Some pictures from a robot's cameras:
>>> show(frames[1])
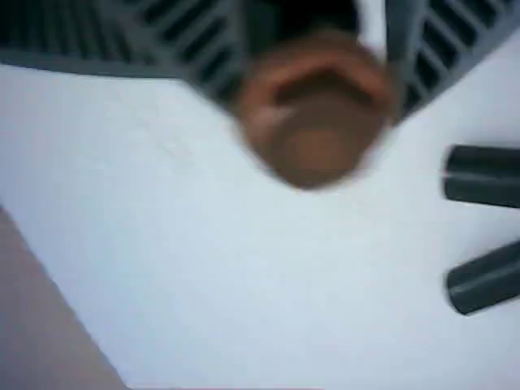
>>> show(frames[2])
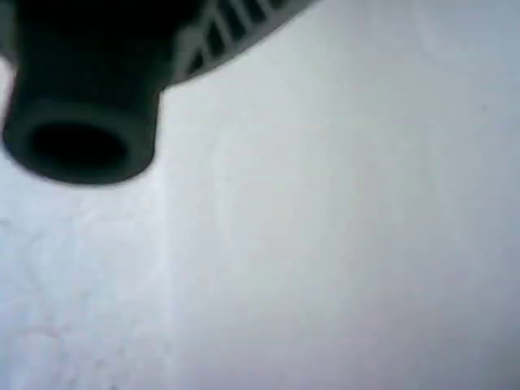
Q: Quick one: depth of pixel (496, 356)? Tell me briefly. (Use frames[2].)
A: Maybe 25.8 cm.
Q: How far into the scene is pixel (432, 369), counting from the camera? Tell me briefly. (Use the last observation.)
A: 26.5 cm or so.
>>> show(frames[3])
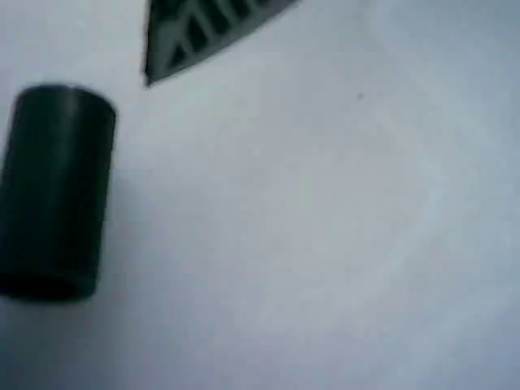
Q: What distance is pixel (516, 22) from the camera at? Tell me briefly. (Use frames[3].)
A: Roughly 14.8 cm from the viewpoint.
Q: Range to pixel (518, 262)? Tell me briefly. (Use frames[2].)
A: About 23.8 cm from the camera.
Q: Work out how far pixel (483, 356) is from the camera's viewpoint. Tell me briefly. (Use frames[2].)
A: Roughly 25.9 cm.
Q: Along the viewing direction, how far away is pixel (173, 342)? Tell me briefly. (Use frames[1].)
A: About 20.7 cm.
